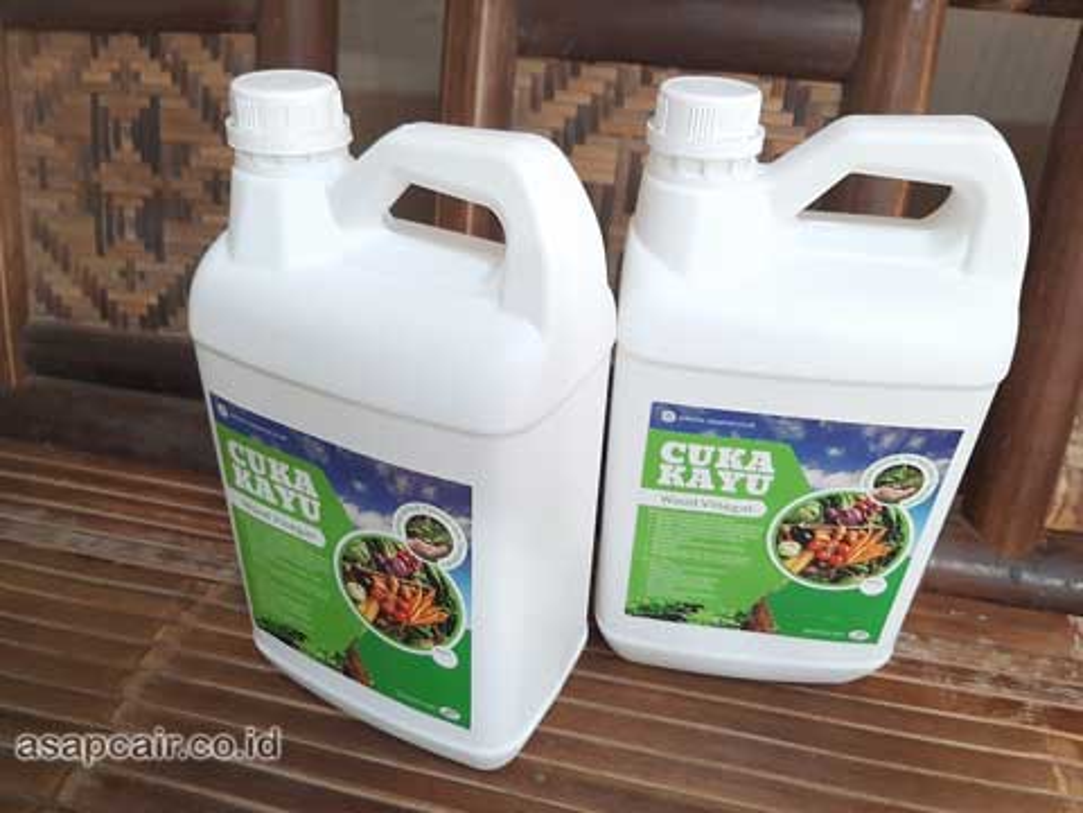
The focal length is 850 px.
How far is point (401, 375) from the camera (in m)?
0.353
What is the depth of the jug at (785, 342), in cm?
44.3
